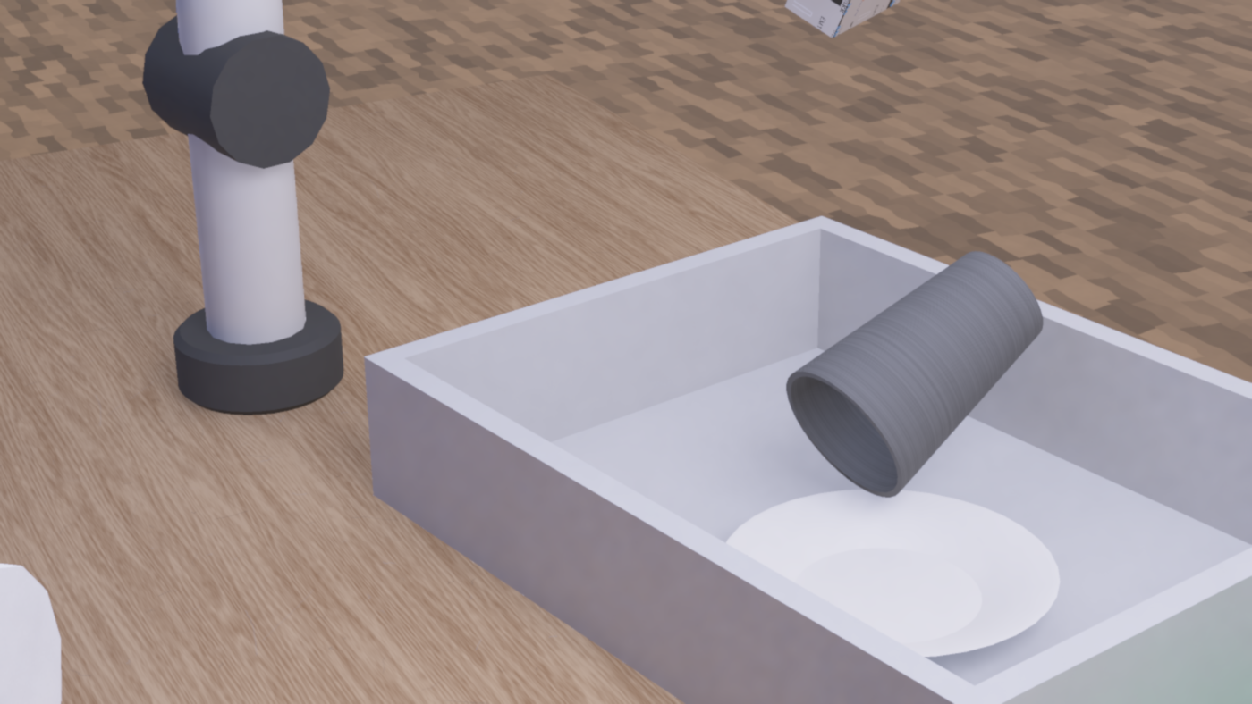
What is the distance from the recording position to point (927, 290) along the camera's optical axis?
3.348 feet

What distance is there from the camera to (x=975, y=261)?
1.03 m

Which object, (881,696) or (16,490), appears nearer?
(881,696)

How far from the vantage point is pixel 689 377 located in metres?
1.17

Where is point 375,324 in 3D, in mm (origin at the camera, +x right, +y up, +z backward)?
(-147, 16, -1273)

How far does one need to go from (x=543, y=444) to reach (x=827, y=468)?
0.19m

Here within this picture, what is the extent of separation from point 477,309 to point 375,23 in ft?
11.98

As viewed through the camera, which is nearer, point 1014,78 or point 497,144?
point 497,144

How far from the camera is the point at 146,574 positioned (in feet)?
3.31

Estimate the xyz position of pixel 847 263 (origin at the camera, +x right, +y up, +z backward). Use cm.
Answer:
(12.1, 4.9, -118.8)

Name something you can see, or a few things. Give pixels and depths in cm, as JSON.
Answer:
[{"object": "cup", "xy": [914, 372], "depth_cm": 98.9}]

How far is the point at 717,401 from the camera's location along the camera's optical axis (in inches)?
45.85

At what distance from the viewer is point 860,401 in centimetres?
97.7

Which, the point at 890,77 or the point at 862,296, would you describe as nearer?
the point at 862,296

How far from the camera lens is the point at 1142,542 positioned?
1018mm

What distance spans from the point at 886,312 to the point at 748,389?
0.17 m

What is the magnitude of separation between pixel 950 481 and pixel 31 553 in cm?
44.4

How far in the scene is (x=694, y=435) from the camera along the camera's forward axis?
1.13 meters
